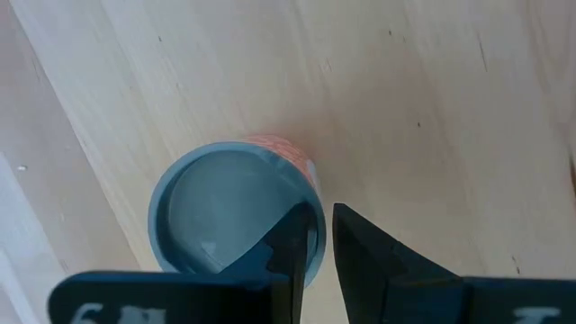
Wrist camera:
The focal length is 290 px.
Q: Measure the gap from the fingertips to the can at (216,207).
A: 43 mm
